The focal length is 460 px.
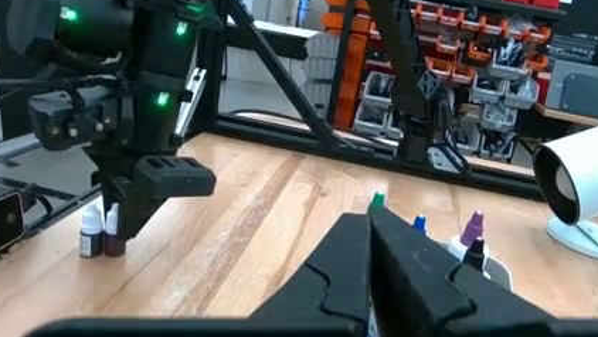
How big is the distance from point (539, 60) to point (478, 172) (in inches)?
66.62

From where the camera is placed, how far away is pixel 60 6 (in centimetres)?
30.4

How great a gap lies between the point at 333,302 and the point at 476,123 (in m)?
2.366

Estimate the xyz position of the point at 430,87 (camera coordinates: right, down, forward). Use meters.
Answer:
(0.200, -0.124, 0.685)

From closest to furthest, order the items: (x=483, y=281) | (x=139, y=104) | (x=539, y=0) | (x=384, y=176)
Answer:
(x=483, y=281) → (x=139, y=104) → (x=384, y=176) → (x=539, y=0)

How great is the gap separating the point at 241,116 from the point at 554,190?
1.711 feet

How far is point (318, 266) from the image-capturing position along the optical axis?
75 millimetres

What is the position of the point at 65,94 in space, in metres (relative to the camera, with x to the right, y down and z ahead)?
(-0.173, -0.056, 0.348)

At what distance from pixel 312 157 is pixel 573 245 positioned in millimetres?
390

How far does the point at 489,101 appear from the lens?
7.032 feet

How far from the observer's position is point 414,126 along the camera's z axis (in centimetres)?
73.1

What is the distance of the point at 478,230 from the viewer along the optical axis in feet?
1.031

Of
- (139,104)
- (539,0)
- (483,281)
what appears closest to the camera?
(483,281)

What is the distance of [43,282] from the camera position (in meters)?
0.379

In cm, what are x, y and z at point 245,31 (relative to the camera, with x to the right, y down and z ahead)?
(-8.3, -21.7, 72.4)

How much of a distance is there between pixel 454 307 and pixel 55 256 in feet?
1.392

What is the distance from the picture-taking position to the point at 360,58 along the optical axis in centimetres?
249.0

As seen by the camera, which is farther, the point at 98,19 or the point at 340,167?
the point at 340,167

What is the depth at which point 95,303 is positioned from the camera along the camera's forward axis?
1.195 ft

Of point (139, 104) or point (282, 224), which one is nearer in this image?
point (139, 104)

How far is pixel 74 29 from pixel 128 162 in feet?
0.351

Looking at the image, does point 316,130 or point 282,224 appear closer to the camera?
point 282,224

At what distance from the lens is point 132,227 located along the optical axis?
1.344ft
